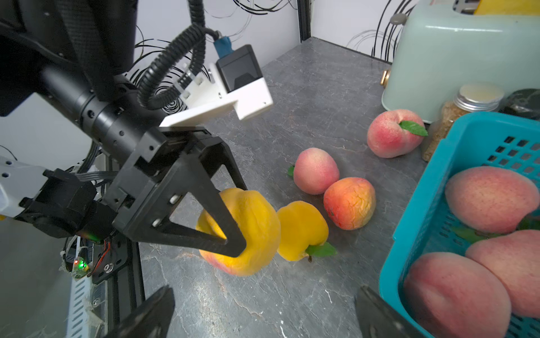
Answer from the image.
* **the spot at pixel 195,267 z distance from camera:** 32 centimeters
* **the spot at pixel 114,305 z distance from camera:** 31 centimeters
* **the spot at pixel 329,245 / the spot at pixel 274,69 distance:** 54 centimeters
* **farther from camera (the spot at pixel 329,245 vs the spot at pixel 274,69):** the spot at pixel 274,69
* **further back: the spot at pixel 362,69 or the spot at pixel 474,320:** the spot at pixel 362,69
